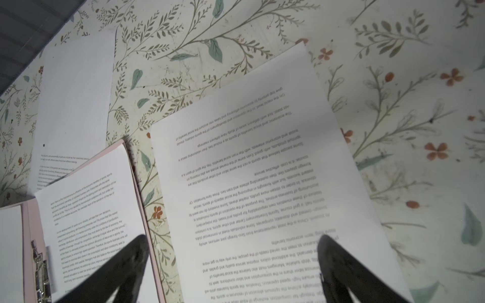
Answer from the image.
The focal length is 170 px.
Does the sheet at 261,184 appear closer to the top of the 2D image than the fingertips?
Yep.

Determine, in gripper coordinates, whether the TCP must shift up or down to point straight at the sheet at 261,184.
It's down in the gripper's frame.

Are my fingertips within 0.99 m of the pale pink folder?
yep

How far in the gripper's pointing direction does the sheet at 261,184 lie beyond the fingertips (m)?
0.08 m from the fingertips.

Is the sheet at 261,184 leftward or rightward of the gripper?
It's right for the sheet at 261,184.

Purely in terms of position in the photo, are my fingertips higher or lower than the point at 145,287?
In the photo, the fingertips appear higher than the point at 145,287.

